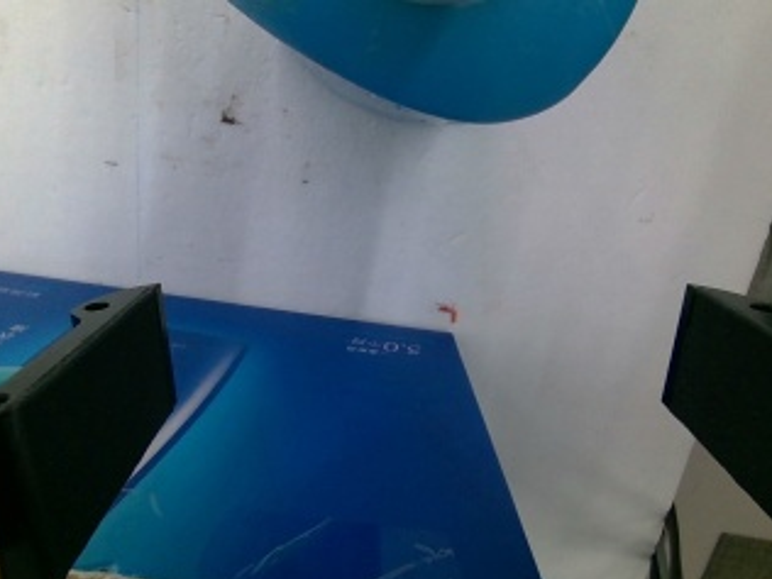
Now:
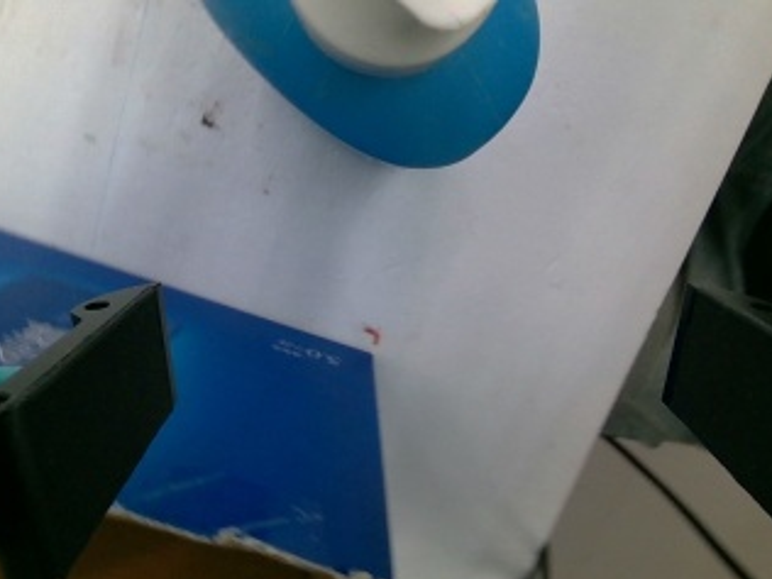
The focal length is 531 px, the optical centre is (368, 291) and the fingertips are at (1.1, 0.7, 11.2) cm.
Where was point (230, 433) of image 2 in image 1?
[326, 464]
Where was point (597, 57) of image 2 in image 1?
out of view
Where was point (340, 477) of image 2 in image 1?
[458, 493]
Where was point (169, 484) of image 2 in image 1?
[275, 547]
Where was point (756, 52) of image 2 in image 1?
out of view
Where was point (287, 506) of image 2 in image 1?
[410, 547]
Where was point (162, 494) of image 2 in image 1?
[269, 560]
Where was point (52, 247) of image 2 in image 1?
[100, 286]
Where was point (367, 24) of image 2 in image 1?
out of view
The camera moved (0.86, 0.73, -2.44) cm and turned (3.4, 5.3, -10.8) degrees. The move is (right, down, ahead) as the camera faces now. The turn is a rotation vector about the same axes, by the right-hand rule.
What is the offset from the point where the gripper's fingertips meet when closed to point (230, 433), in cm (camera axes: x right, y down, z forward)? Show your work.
In image 1: (326, 464)
Lens distortion: small
With the camera's turn undone = (326, 464) rotated by (-3.4, -5.3, 10.8) degrees = (239, 486)
Shift in y = 486 − 433 = 53 px
Pixels from centre = 486 − 291 = 195 px
Depth = (focal length × move down − pixels from centre × move ahead) / shift = (531 × 0.73 − 195 × (-2.44)) / 53 = (387.63 − (-475.8)) / 53 = 863.43 / 53 = 16.3 cm
Right of the camera = (x − centre x) × depth / focal length = (230 − 368) × 16.3 / 531 = -4.2 cm
Down from the camera = (y − centre y) × depth / focal length = (433 − 291) × 16.3 / 531 = 4.4 cm
From the fingertips = (right, down, depth) − fingertips = (-4.2, 4.4, 16.3) − (1.1, 0.7, 11.2) = (-5.3, 3.7, 5.1) cm
Between the fingers? no
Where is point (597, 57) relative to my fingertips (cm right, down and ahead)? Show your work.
In image 1: out of view, so can't triangulate
Depth by eye ≈ 25.8 cm
Right of the camera = (x − centre x) × depth / focal length = (597 − 368) × 25.8 / 531 = 11.1 cm
Down from the camera = (y − centre y) × depth / focal length = (57 − 291) × 25.8 / 531 = -11.4 cm
From the fingertips = (right, down, depth) − fingertips = (11.1, -11.4, 25.8) − (1.1, 0.7, 11.2) = (10.0, -12.1, 14.6) cm
Between the fingers? no
